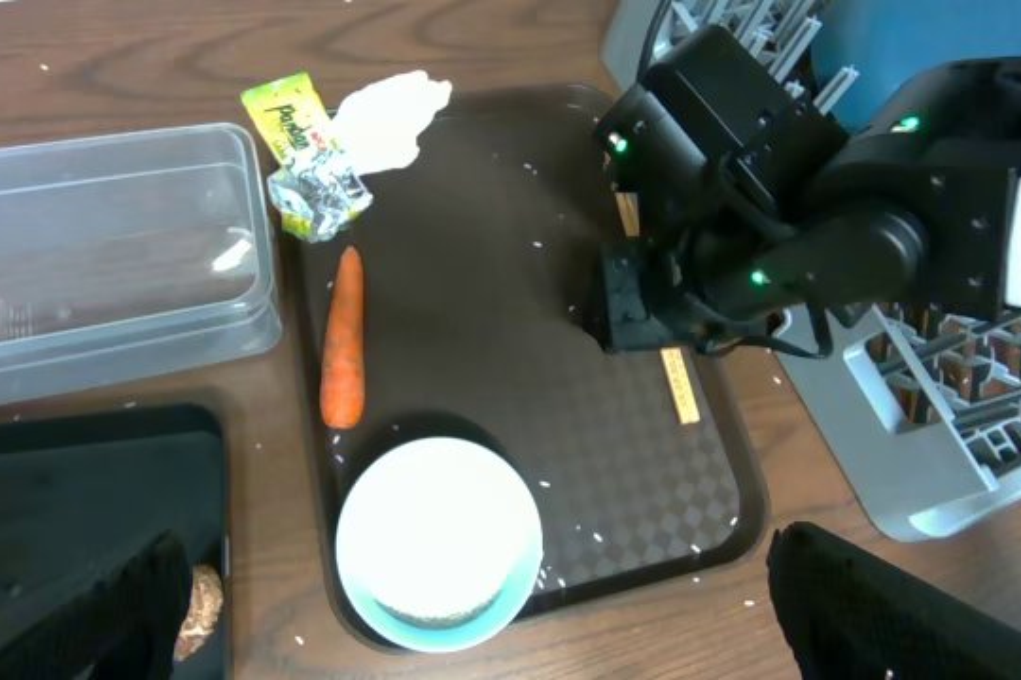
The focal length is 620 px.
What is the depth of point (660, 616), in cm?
40.0
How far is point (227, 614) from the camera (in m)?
0.372
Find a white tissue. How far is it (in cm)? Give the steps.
Position in the image: (386, 112)
Edges: (343, 148), (449, 95)
Apparent size = sqrt((449 - 343)^2 + (148 - 95)^2) = 119 px
True size: about 9.9 cm
Distance from the camera = focal length * true size / apparent size = 620 * 9.9 / 119 = 51.6 cm
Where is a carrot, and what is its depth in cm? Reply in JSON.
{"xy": [345, 390], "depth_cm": 40.5}
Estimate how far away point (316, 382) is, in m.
0.430
